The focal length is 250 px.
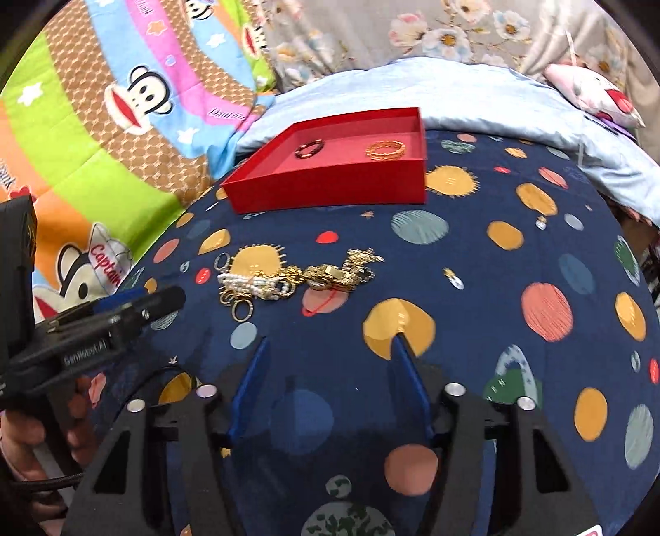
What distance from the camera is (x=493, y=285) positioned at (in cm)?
16.0

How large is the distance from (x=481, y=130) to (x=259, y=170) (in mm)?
377

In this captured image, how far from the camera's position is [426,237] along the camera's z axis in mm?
205

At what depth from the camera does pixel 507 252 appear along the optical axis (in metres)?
0.17

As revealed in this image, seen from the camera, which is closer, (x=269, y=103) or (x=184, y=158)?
(x=184, y=158)

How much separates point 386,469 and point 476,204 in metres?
0.24

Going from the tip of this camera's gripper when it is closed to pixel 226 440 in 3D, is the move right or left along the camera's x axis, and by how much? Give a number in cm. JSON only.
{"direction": "left", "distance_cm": 3.3}

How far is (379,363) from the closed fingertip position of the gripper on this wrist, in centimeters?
3.8

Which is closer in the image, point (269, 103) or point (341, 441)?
point (341, 441)

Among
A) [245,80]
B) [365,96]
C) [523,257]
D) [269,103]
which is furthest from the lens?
[269,103]

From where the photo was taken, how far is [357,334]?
0.546ft

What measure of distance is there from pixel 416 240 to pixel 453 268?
1.67 inches

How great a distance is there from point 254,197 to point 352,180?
0.12 metres

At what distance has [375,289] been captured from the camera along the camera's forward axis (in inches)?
7.33

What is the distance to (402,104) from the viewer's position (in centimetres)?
41.7

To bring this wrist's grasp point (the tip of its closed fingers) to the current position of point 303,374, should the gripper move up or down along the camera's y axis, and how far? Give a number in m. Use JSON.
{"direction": "down", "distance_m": 0.026}

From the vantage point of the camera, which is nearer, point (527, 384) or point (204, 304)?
point (527, 384)

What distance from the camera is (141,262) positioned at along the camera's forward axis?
32.9 centimetres

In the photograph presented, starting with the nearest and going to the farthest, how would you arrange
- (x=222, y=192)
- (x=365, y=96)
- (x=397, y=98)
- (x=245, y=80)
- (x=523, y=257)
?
(x=523, y=257) → (x=222, y=192) → (x=397, y=98) → (x=365, y=96) → (x=245, y=80)

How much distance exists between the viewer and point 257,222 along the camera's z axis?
287 mm

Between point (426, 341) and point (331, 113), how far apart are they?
1.656 ft

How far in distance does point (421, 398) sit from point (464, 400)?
0.01m

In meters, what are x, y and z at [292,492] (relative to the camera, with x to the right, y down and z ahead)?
(-0.022, 0.122, 0.106)

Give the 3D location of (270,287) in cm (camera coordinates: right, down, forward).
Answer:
(-4.9, 0.8, 20.4)

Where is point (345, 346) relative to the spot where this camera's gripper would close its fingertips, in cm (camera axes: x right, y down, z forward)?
(0.8, 0.9, 3.3)

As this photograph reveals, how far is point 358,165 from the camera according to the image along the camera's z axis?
0.22 meters

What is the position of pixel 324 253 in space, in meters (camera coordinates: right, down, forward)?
(-0.007, -0.022, 0.225)
